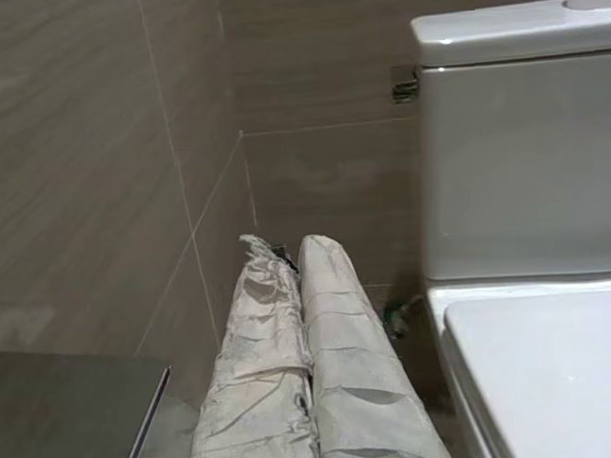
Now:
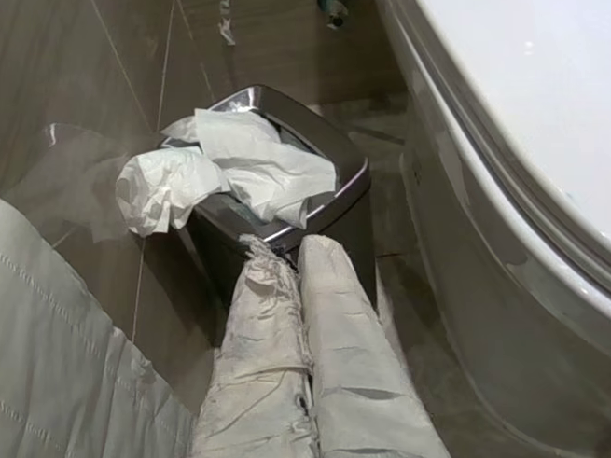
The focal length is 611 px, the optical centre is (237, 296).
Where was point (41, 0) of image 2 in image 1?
[181, 324]
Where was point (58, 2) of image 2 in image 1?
[191, 323]
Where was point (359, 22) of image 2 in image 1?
[417, 334]
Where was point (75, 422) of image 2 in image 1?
out of view
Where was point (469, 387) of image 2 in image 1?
out of view
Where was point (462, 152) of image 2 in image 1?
out of view
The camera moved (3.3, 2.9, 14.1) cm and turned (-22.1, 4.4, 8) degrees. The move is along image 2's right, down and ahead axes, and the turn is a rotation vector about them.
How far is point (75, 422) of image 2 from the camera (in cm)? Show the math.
Match in image 1: out of view, so can't triangulate
Depth ≈ 27.1 cm
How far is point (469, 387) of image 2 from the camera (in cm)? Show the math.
Match in image 1: out of view, so can't triangulate
Depth ≈ 78.6 cm
